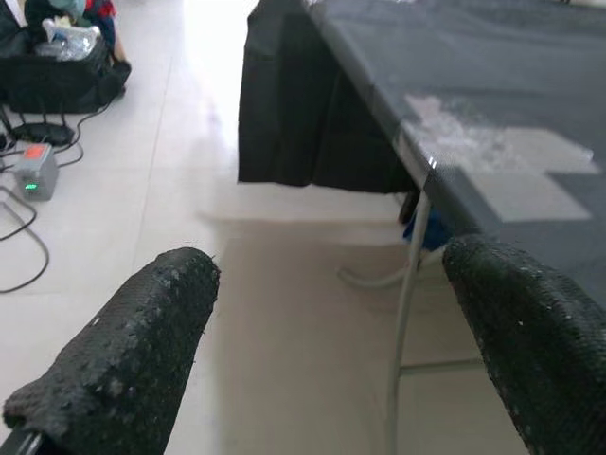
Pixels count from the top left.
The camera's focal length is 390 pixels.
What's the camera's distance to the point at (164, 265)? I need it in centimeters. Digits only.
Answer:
8.2
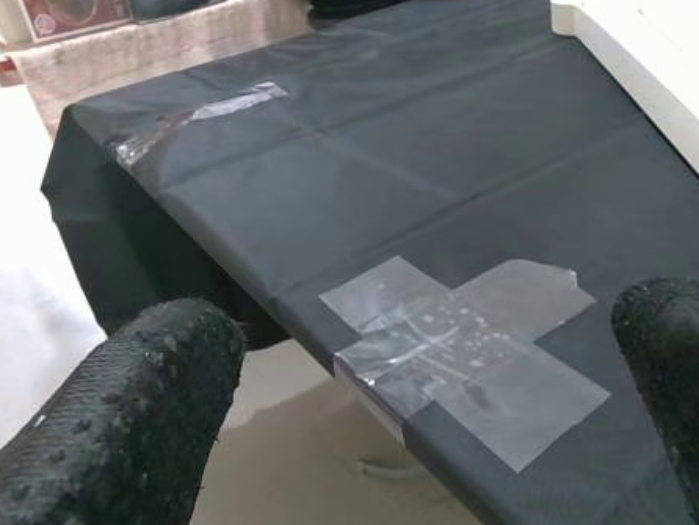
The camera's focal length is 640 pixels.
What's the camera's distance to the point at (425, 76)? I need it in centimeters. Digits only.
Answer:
62.8
